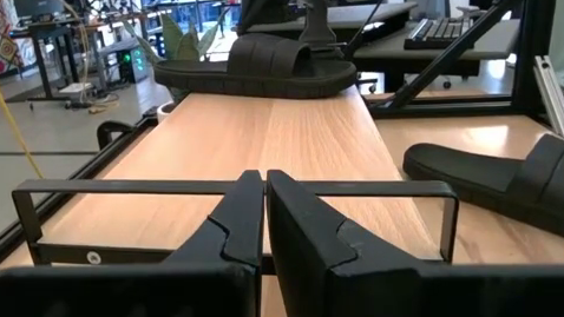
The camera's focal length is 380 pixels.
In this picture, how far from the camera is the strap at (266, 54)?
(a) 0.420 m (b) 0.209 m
a
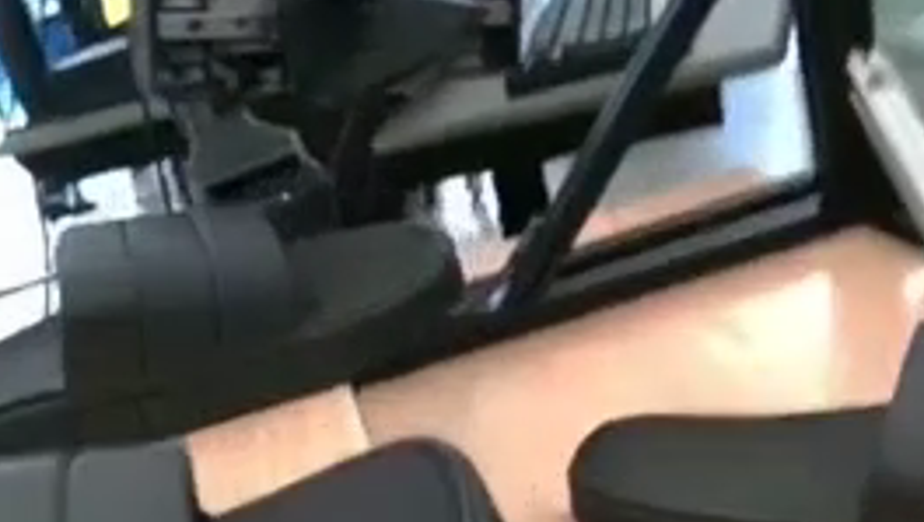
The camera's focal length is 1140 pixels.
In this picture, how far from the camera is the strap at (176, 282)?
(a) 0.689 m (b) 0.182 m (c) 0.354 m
c
